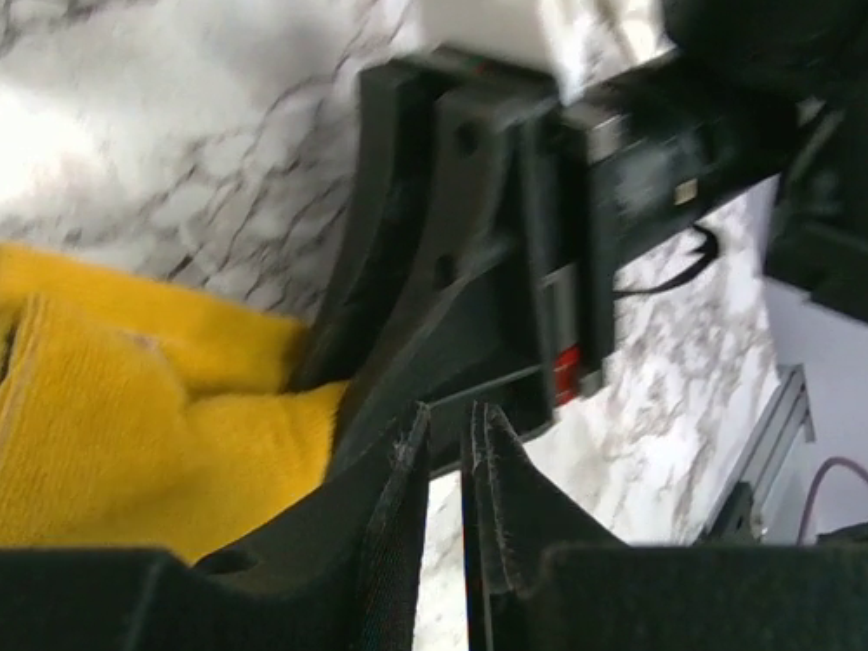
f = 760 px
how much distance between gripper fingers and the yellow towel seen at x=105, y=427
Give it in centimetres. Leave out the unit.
7.3
